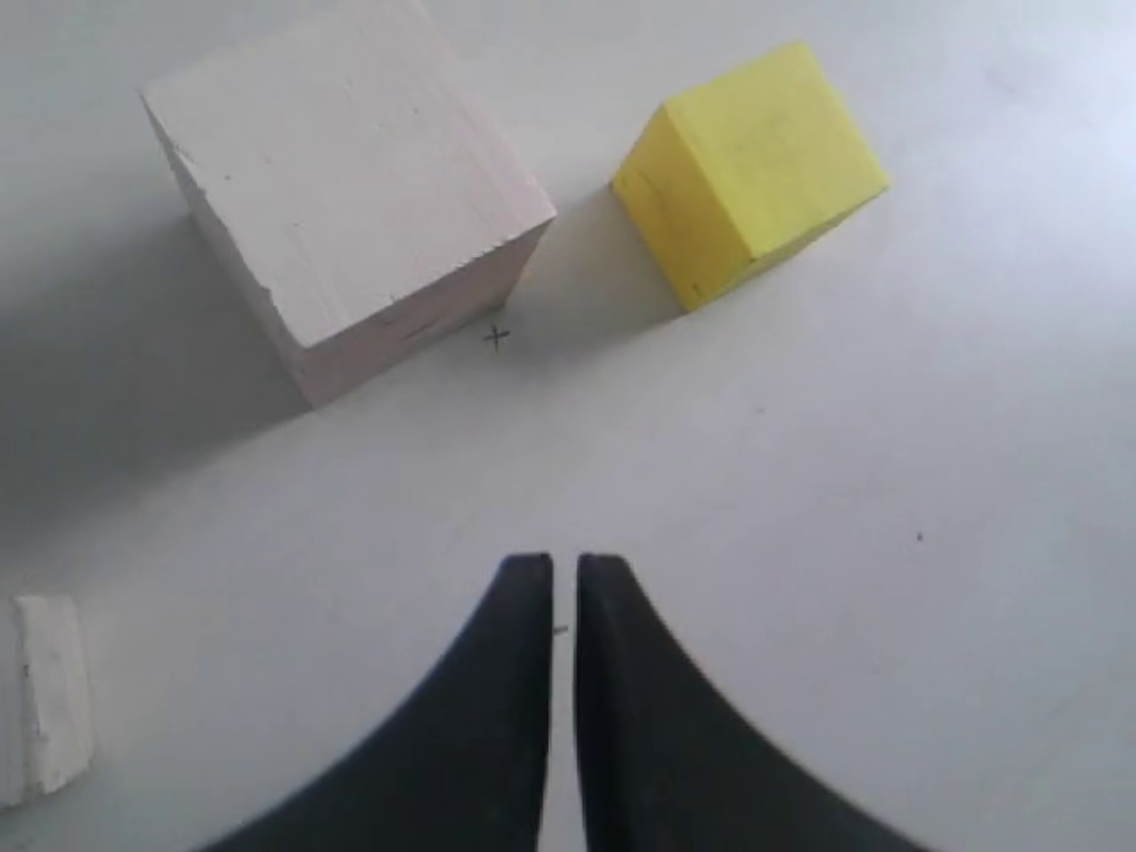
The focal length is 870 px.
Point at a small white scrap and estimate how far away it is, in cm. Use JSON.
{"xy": [45, 696], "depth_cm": 22.5}
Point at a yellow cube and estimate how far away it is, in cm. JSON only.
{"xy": [751, 164], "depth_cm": 28.3}
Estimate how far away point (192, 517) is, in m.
0.278
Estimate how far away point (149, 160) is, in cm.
29.7
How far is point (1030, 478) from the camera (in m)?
0.358
